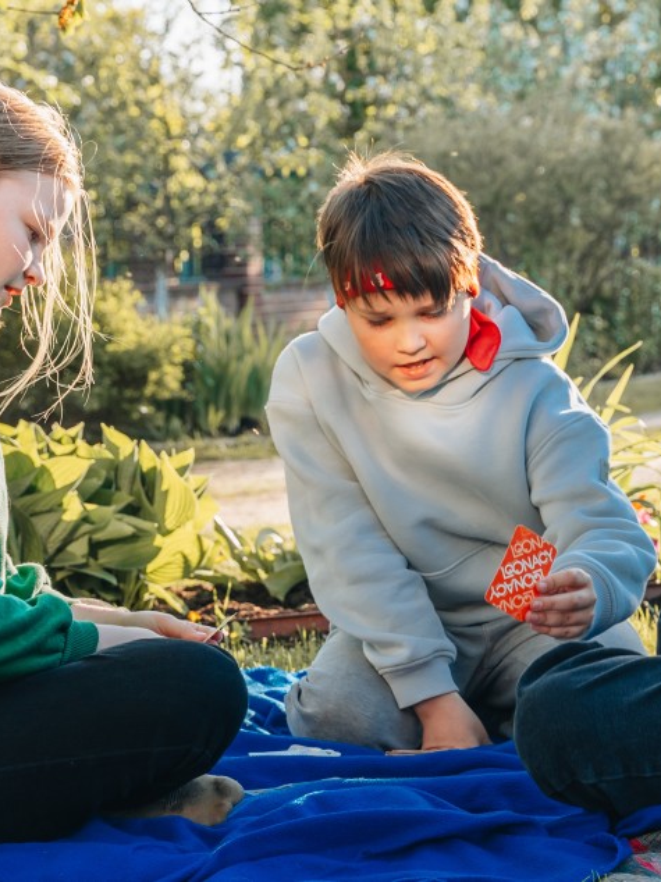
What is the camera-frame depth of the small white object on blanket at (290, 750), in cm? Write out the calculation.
Opposite edges: (248, 752), (341, 753)
True span parallel to the image plane ≈ 19.8 cm
Apparent span = √((341 − 248)² + (753 − 752)²) = 93 px
Focal length ≈ 1460 px
Distance from the camera = focal length × true span / apparent span = 1460 × 19.8 / 93 = 310.8 cm
